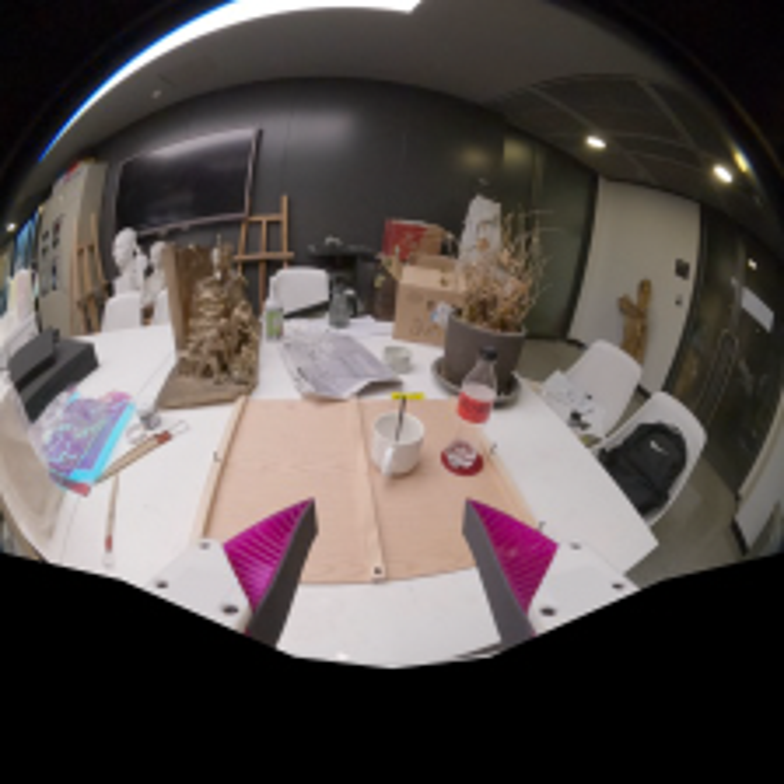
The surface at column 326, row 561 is 0 centimetres above the table.
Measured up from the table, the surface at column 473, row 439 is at 8 centimetres.
